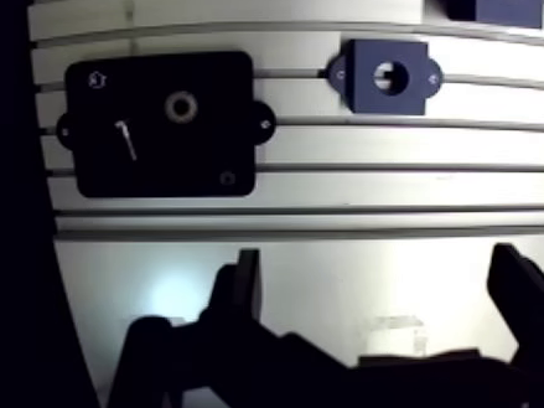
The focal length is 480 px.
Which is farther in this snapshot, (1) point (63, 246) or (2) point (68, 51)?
(1) point (63, 246)

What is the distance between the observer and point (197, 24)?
1.488ft

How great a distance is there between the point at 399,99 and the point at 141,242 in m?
0.321

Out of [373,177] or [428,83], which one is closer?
[428,83]

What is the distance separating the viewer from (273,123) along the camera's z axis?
0.480m

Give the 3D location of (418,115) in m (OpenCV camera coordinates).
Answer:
(0.147, -0.089, 0.459)

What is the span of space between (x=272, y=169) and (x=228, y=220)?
76 millimetres

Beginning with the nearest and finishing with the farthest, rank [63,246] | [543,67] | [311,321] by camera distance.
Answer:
[543,67] < [63,246] < [311,321]

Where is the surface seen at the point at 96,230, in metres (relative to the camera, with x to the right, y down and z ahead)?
(-0.210, 0.031, 0.540)

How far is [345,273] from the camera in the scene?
542 mm

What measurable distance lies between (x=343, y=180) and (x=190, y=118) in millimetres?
176

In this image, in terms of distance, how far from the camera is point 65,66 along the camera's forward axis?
0.468m

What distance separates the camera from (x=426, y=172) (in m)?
0.507

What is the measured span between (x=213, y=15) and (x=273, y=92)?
10.1cm

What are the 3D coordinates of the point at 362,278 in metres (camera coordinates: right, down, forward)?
(0.105, 0.087, 0.545)

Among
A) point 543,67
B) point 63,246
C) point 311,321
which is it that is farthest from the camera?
point 311,321

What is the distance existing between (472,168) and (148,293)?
40.9 centimetres

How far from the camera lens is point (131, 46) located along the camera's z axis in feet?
1.515

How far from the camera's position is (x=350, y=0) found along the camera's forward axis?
17.37 inches

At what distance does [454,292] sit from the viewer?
21.66 inches

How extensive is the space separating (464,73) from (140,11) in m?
0.345

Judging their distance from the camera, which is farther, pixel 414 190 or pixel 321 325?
pixel 321 325

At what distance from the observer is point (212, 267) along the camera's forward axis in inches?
21.25
